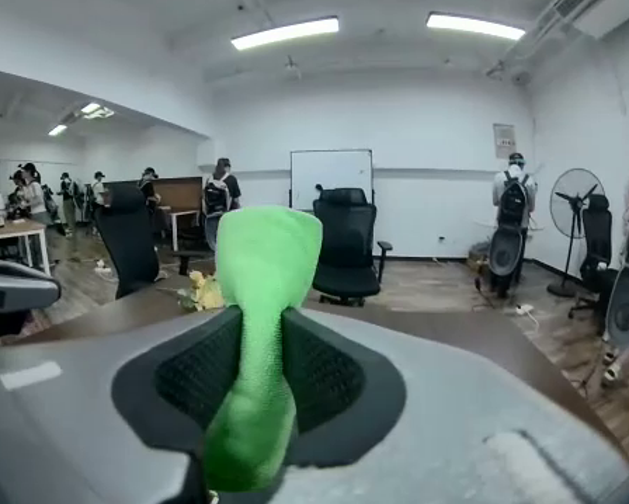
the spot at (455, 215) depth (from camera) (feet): 11
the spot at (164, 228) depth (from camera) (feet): 12
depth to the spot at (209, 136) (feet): 10
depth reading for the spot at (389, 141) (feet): 10
